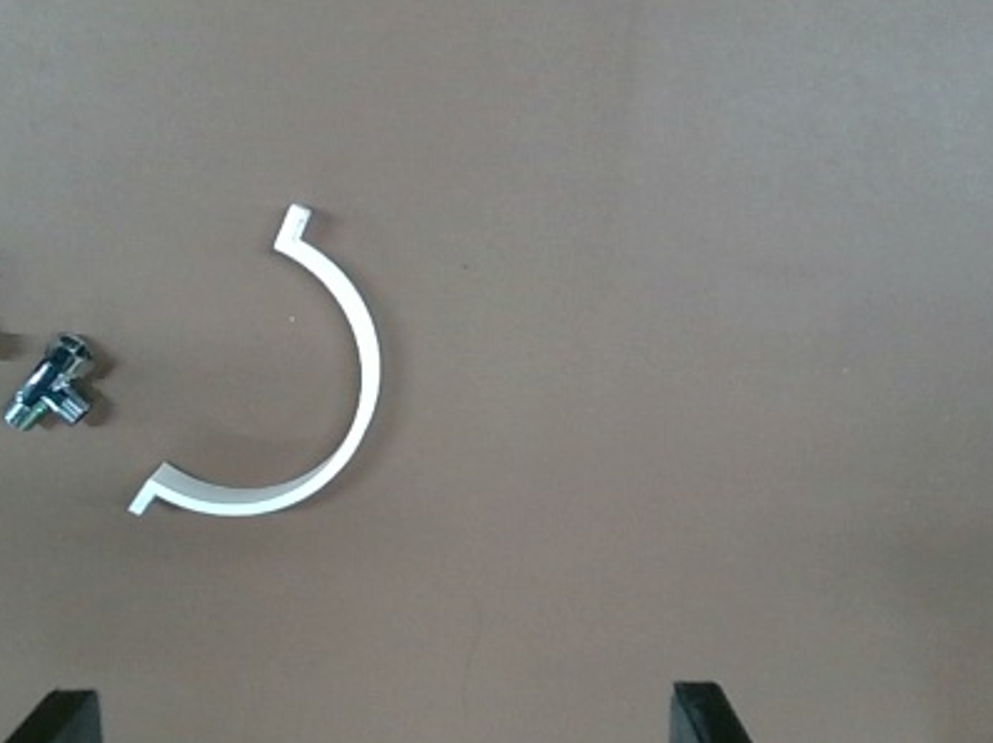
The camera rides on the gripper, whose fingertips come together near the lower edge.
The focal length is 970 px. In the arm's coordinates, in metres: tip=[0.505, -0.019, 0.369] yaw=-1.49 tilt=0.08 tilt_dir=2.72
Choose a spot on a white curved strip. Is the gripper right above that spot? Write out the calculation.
White curved strip: at (170, 482)
Spot straight below the gripper: (460, 345)
Gap right in the image: about -0.163 m
Gap up in the image: about -0.073 m
Image right, in the arm's axes = (cos(yaw), sin(yaw)) = (cos(-1.49), sin(-1.49)) = (0.081, -0.997)
Image up, in the arm's axes = (-sin(yaw), cos(yaw)) = (0.997, 0.081)
Move = gap right * image right + gap up * image up = -0.163 * (0.081, -0.997) + (-0.073) * (0.997, 0.081) = (-0.086, 0.157) m
New position = tip + move = (0.505, -0.019) + (-0.086, 0.157) = (0.419, 0.138) m
Distance to move = sqrt((-0.086)^2 + 0.157^2) = 0.179 m
Lined up (within 0.02 m)? 0.179 >= 0.02, so no
